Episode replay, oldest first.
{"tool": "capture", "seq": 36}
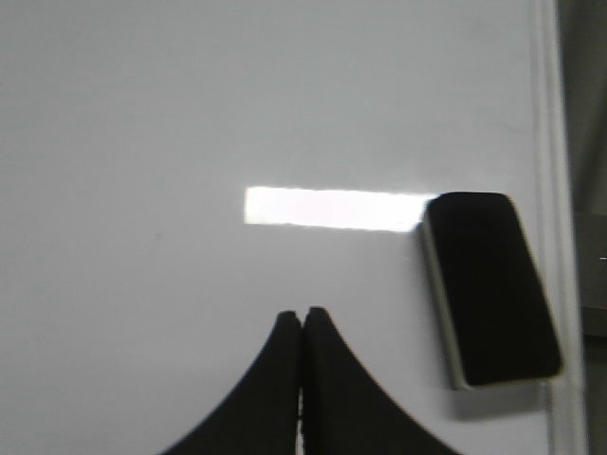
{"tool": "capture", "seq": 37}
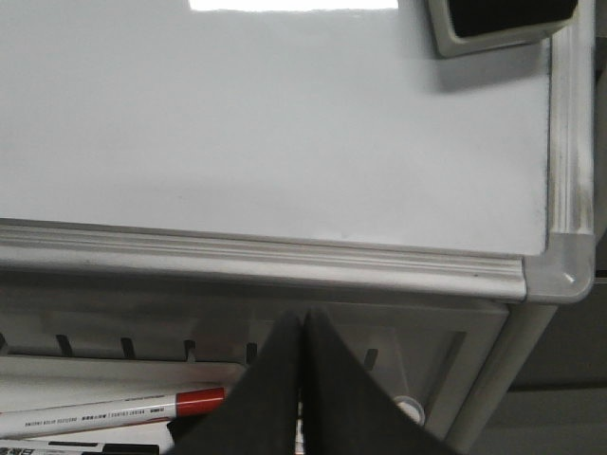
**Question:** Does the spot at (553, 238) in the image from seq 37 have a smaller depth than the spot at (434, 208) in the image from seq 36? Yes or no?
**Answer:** yes

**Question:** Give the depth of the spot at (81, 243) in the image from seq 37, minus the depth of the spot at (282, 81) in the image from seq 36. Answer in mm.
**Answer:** -168 mm

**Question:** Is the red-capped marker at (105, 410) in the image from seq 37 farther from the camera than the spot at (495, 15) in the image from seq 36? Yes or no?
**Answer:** no

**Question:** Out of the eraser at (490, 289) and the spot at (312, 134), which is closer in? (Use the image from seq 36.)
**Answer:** the eraser at (490, 289)

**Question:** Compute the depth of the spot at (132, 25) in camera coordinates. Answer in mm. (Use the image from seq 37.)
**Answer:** 201 mm

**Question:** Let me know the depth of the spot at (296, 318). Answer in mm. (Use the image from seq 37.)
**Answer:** 106 mm

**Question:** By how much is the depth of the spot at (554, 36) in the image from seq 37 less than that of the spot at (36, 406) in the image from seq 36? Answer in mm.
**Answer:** 41 mm

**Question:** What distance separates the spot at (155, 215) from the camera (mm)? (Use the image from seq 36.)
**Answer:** 306 mm

